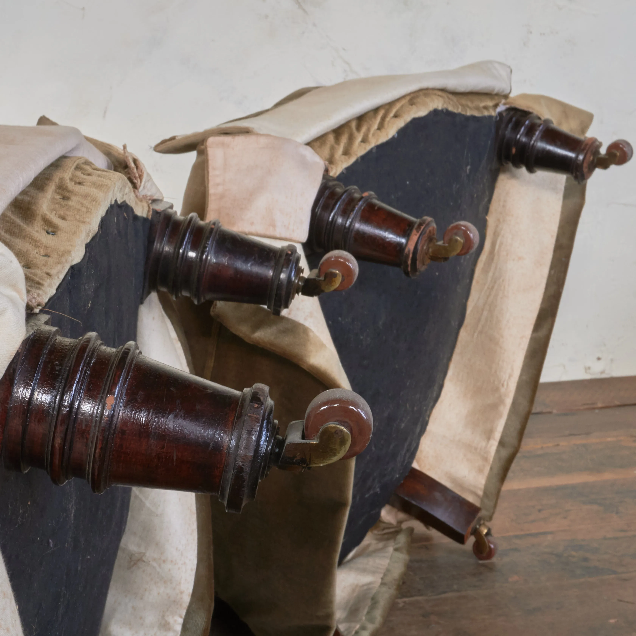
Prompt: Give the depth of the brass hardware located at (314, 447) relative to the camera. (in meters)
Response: It's 0.560 m away.

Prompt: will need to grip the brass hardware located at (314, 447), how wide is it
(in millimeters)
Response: I'd say 25 mm.

